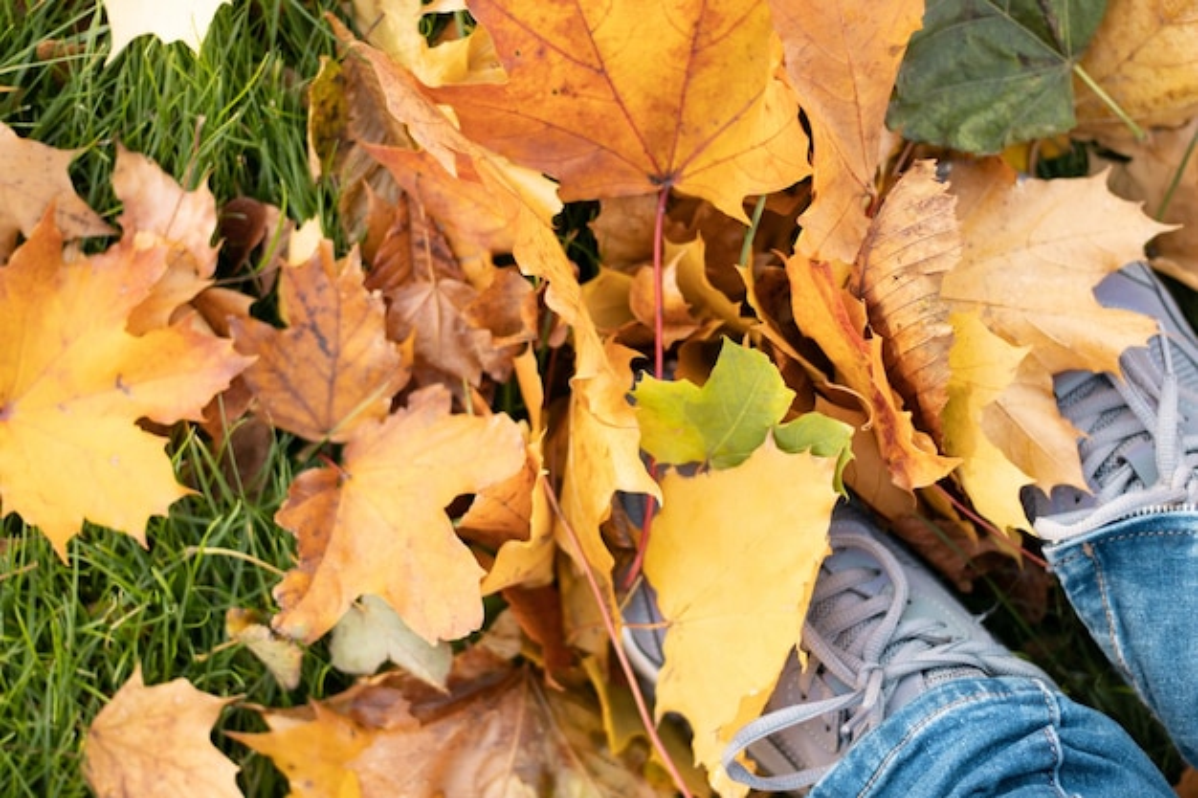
- the depth at the large maple leaf at (563, 295)?
- 64.5 cm
- the depth at the leaf stem at (659, 284)?
- 68.9 cm
- the depth at the green maple leaf at (712, 410)?
- 65.8 cm
- the depth at pixel (554, 624)?
- 75.4 cm
